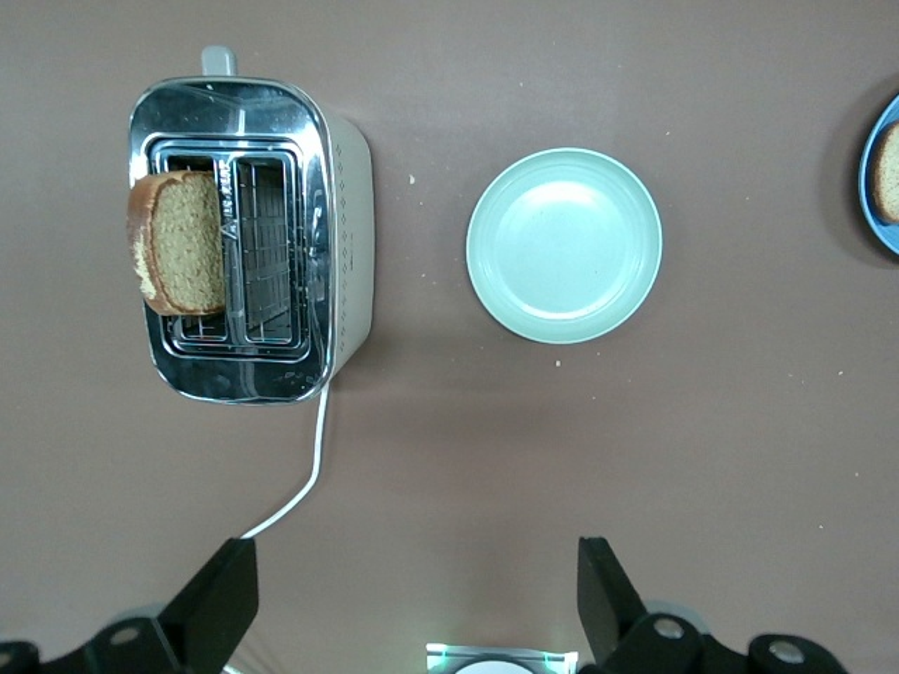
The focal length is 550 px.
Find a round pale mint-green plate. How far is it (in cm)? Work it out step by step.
Location: (563, 252)
Opposite edges: (467, 245), (662, 245)
Apparent span = 662 - 467 = 195 px
Actual span: about 19.9 cm
Distance from the camera = focal length * actual span / apparent span = 550 * 19.9 / 195 = 56.1 cm
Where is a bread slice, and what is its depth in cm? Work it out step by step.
Location: (173, 207)
Opposite edges: (170, 173), (179, 313)
Apparent span = sqrt((179 - 170)^2 + (313 - 173)^2) = 140 px
Actual span: about 9.9 cm
Distance from the camera = focal length * actual span / apparent span = 550 * 9.9 / 140 = 38.9 cm
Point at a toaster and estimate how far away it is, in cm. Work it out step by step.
Location: (288, 162)
Opposite edges: (251, 79), (251, 403)
Apparent span = 403 - 79 = 324 px
Actual span: about 24.3 cm
Distance from the camera = focal length * actual span / apparent span = 550 * 24.3 / 324 = 41.2 cm
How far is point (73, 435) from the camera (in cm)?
65.7
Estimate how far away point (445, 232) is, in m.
0.580
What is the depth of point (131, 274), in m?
0.605
